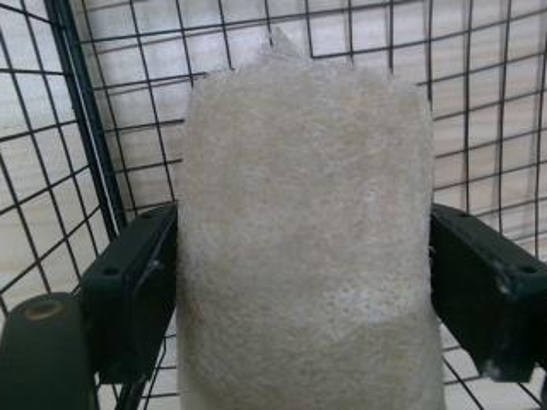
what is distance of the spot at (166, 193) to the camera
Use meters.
0.124 meters
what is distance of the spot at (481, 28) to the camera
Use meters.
0.119 meters
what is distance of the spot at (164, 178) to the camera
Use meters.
0.123 meters
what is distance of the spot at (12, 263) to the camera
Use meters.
0.129 meters
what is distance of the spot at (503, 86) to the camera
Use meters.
0.125 meters
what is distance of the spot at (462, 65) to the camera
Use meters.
0.123 meters
